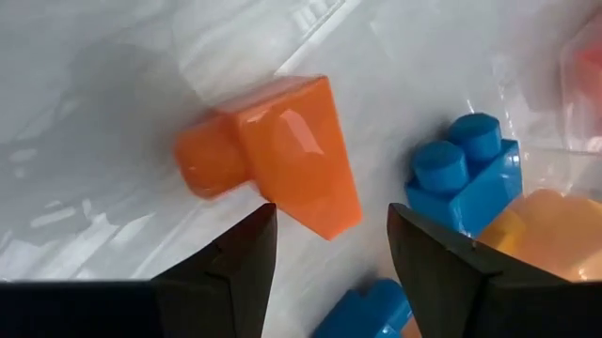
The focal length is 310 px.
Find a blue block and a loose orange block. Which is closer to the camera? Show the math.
Blue block: pixel (466, 183), depth ≈ 16.5 cm
Loose orange block: pixel (282, 155), depth ≈ 10.3 cm
Depths: 10.3 < 16.5
Answer: loose orange block
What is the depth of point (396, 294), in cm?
17.3
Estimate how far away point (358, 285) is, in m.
0.187
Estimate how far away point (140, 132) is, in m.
0.112
